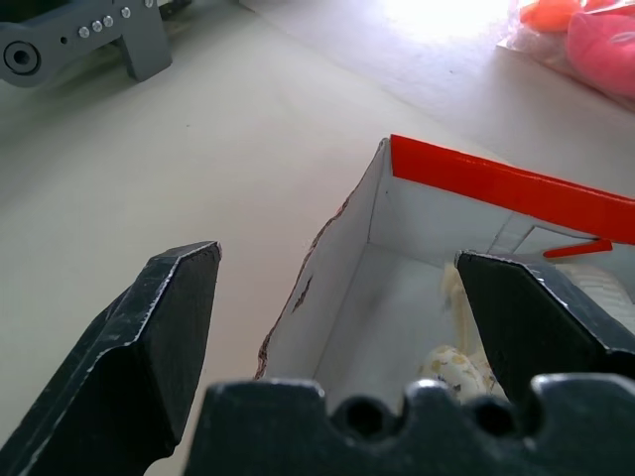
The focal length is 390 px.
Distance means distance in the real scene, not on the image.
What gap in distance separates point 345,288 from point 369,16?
0.325m

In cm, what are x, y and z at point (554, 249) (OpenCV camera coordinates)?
(11.9, 0.6, 19.4)

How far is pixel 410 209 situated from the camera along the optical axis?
0.211 metres

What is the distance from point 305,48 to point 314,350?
11.68 inches

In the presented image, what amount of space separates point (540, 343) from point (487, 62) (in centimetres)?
35.4

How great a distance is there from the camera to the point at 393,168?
19.6 cm

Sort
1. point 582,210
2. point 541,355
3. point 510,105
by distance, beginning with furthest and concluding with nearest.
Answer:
point 510,105
point 582,210
point 541,355

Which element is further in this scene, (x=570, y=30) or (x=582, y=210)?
(x=570, y=30)

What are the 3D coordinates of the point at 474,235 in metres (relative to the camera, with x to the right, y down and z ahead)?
(0.085, -0.001, 0.207)

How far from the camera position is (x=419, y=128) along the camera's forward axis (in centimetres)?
29.3

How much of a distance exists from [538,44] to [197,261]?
0.401 meters

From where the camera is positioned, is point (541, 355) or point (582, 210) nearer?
point (541, 355)

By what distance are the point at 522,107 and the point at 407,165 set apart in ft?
0.600

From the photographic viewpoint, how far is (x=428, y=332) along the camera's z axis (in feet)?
0.669

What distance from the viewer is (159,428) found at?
0.063 meters

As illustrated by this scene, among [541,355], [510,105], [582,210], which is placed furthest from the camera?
[510,105]

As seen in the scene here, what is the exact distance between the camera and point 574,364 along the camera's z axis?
0.062 meters

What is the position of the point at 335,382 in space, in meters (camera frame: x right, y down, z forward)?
(0.010, 0.069, 0.187)

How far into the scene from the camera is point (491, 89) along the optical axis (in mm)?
326

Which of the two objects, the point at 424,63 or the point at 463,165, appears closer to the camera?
the point at 463,165

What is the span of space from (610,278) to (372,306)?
11.1 cm

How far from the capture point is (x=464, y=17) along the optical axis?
408 millimetres

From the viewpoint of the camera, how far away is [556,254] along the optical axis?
0.633ft
